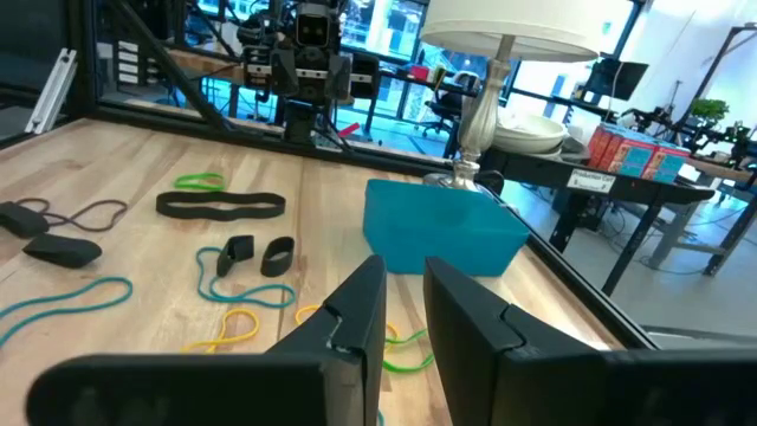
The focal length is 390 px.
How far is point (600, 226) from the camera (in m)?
3.331
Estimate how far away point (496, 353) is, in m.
0.062
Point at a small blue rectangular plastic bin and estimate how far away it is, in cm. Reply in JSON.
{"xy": [485, 241], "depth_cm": 44.1}
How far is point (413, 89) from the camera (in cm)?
486.1
